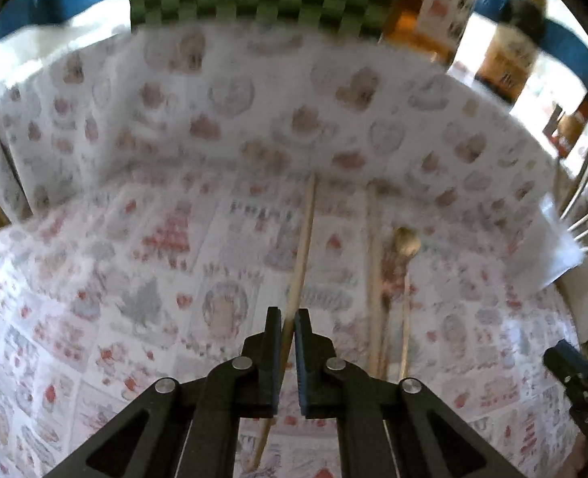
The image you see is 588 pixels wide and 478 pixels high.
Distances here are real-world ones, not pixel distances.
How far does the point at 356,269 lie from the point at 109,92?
0.867 feet

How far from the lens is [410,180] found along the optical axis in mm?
232

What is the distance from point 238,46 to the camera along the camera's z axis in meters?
0.135

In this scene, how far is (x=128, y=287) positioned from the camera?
0.138 meters

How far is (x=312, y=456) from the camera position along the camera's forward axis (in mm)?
97

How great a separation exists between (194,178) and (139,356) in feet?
0.528

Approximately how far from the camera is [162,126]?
18.3 cm

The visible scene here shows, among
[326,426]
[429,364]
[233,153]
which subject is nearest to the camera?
[326,426]

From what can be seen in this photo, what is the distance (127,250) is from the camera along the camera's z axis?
0.507 feet

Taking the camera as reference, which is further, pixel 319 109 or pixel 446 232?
pixel 446 232

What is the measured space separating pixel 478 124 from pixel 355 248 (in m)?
0.176

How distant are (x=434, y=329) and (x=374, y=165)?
0.506 ft

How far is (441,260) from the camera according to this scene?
20.6 cm

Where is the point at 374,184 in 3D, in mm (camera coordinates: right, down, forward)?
(82, -56, 239)

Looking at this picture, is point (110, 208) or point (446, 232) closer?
point (110, 208)

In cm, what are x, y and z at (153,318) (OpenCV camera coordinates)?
(-8.7, 4.8, 13.0)

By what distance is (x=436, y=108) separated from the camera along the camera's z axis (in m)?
0.168

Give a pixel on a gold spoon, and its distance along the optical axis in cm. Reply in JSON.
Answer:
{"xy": [405, 241], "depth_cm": 19.7}

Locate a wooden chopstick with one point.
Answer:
(299,255)
